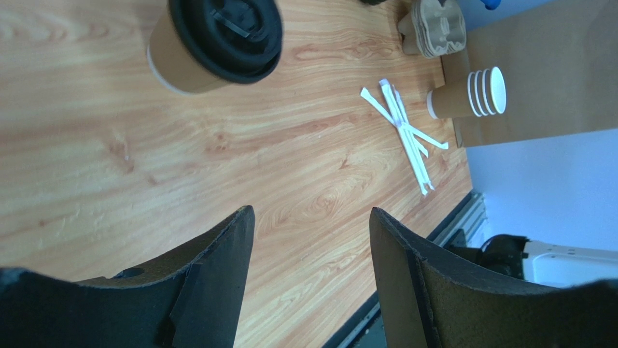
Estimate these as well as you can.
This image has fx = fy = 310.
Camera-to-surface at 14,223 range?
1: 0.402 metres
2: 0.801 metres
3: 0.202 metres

3

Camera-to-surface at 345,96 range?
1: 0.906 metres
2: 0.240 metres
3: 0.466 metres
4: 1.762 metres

3

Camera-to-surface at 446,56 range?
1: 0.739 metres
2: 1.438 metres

1

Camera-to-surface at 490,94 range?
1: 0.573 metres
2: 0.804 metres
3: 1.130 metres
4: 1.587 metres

1

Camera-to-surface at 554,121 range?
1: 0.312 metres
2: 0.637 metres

2

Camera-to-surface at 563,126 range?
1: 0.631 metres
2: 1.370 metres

1

